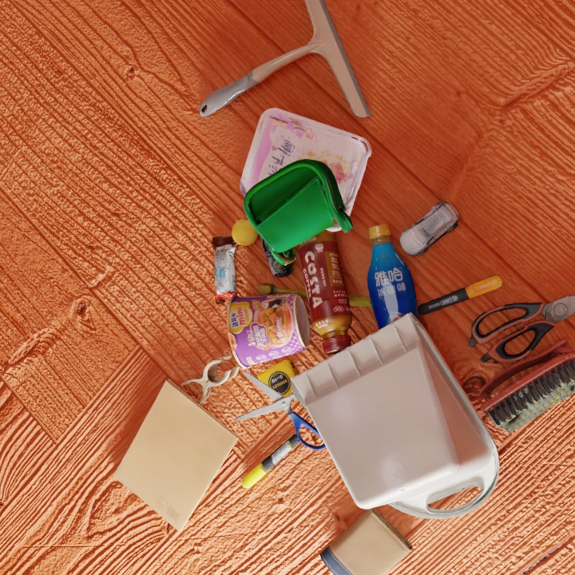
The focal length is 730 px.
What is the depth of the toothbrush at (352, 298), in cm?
108.1
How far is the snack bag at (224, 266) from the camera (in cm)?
112.3
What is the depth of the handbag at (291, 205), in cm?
99.8
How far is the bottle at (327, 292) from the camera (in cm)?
103.9
